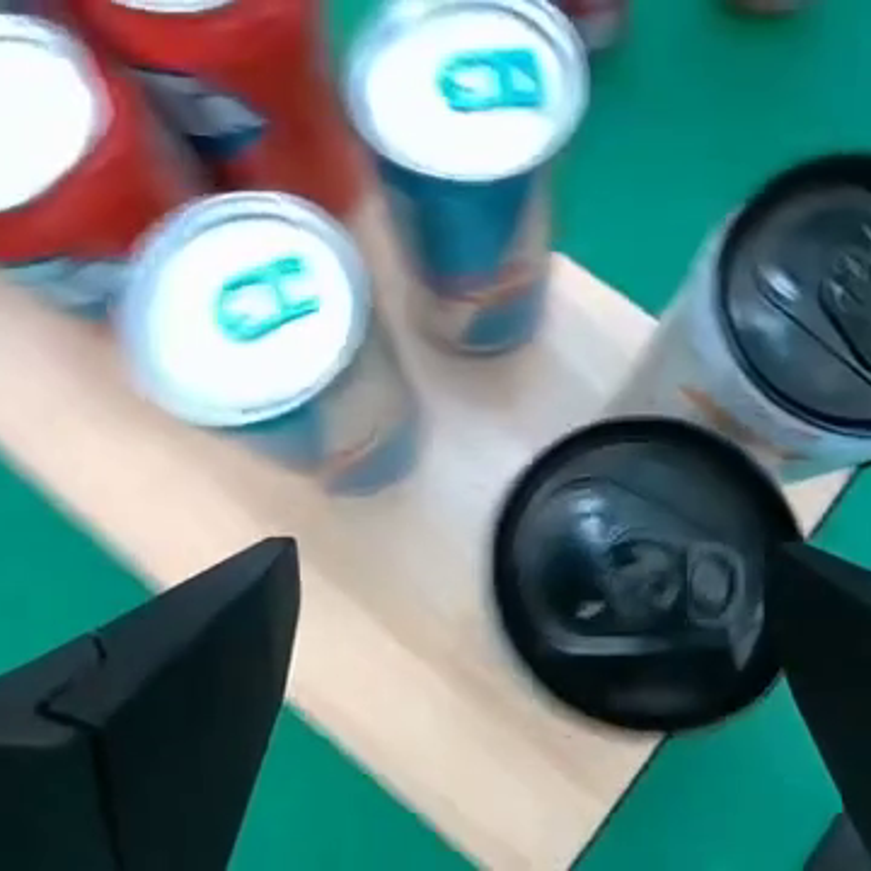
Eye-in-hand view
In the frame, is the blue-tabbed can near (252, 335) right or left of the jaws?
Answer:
Left
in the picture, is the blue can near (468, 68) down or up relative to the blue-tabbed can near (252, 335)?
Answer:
Up
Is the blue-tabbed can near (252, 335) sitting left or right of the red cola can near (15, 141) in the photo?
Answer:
Right
